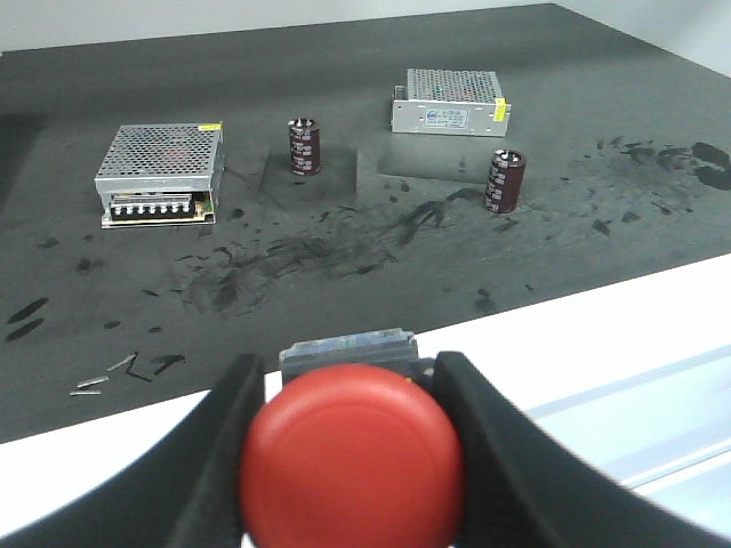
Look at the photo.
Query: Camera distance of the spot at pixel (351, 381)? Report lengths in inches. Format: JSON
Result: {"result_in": 3.8}
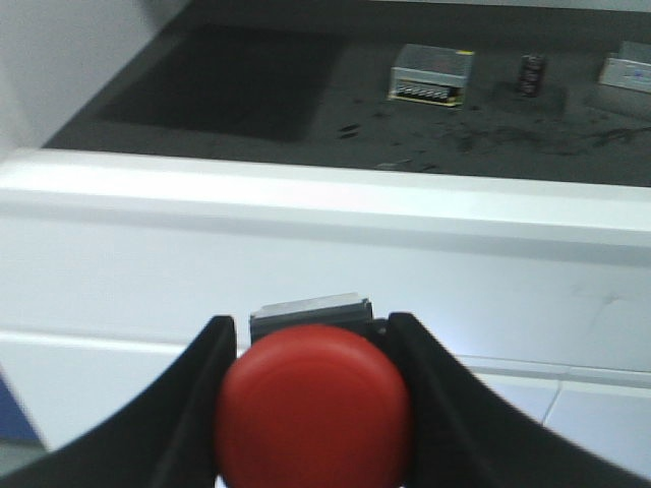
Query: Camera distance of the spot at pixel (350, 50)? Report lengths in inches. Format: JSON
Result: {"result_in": 33.4}
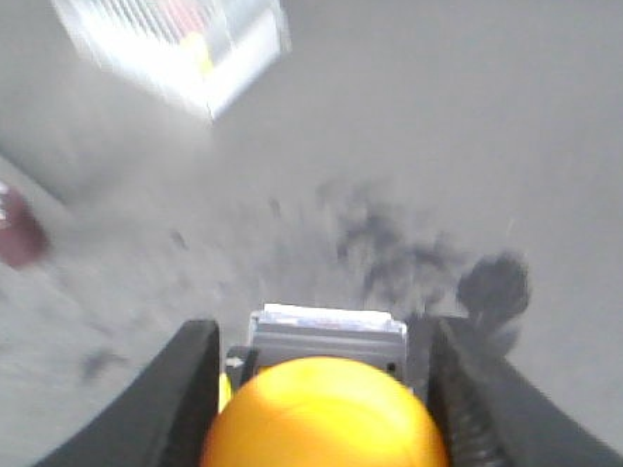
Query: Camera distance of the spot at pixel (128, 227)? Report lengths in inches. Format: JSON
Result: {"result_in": 18.1}
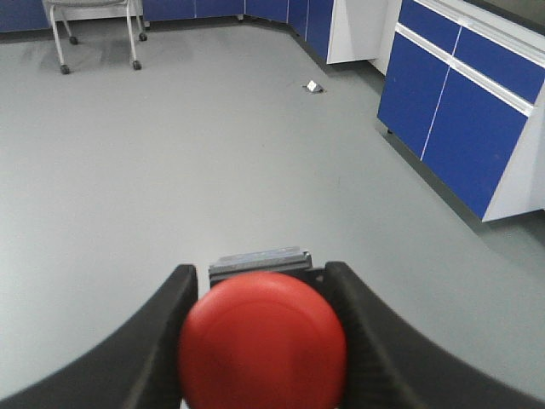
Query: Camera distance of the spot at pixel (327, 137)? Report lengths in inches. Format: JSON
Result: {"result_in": 82.3}
